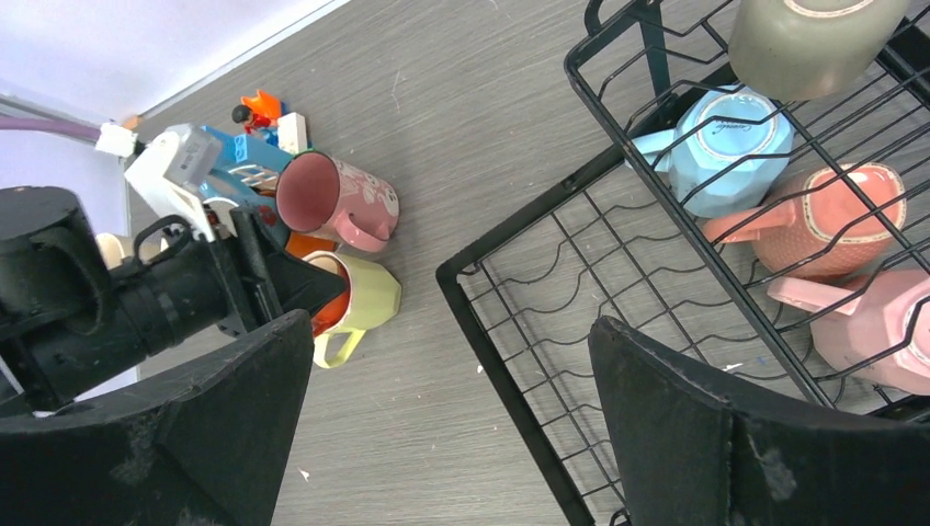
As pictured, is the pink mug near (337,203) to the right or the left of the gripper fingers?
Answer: Left
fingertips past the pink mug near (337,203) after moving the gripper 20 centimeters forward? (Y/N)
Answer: N
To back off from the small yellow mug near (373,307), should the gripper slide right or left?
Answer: Right
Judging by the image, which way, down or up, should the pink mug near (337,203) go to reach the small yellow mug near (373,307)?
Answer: Down
